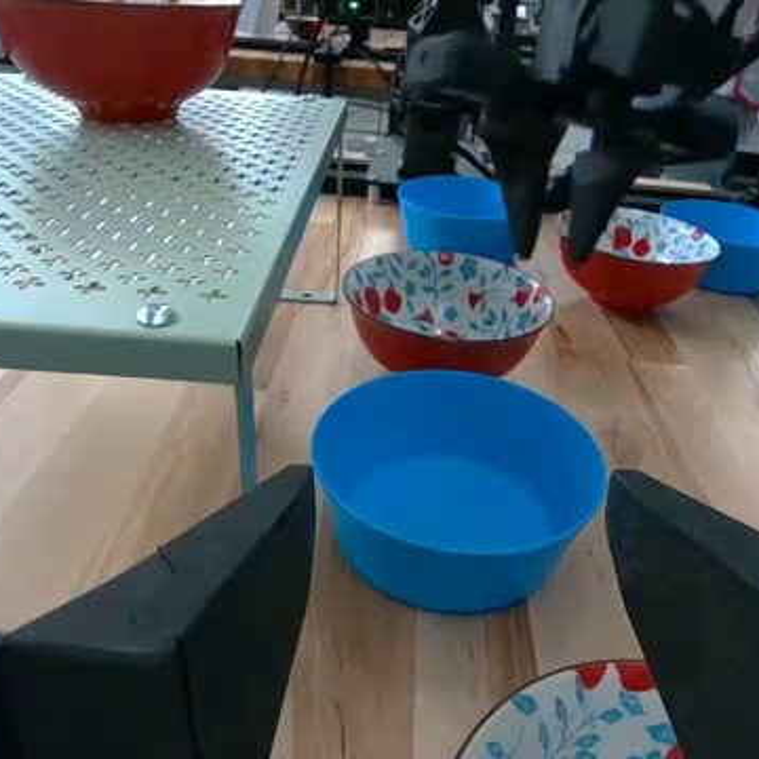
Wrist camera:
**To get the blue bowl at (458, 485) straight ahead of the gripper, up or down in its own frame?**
down

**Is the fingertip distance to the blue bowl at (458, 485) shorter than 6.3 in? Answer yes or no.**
no

